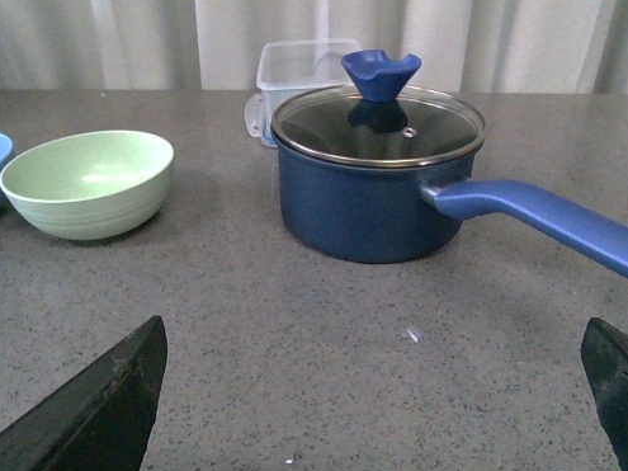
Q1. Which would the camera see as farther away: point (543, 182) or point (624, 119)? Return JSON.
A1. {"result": "point (624, 119)"}

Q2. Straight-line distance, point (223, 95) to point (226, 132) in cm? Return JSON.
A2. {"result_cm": 14.0}

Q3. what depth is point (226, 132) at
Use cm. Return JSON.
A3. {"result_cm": 61.9}

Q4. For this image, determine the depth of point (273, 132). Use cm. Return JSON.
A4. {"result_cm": 39.2}

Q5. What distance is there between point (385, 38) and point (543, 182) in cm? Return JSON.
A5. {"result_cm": 35.4}

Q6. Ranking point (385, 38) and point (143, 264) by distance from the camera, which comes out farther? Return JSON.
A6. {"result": "point (385, 38)"}

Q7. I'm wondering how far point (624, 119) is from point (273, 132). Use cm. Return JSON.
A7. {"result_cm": 52.0}

